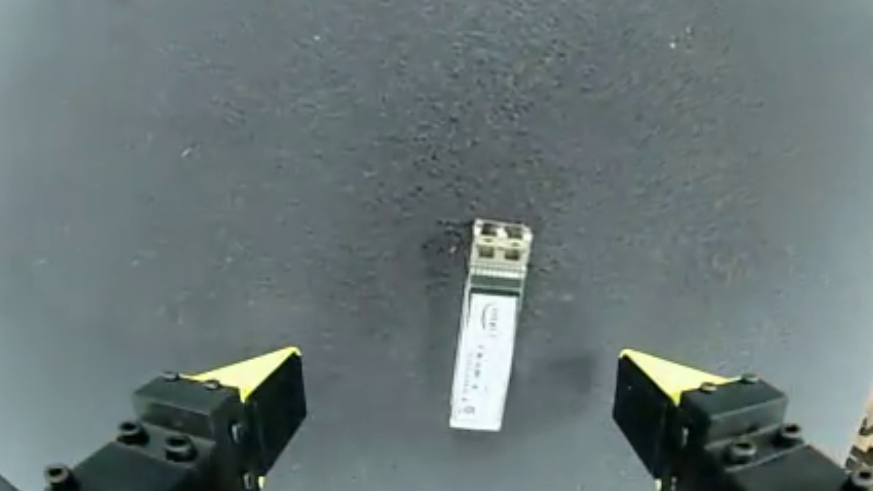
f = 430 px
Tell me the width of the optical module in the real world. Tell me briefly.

About 13 mm across.

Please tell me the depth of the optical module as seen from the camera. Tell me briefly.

97 mm, roughly.

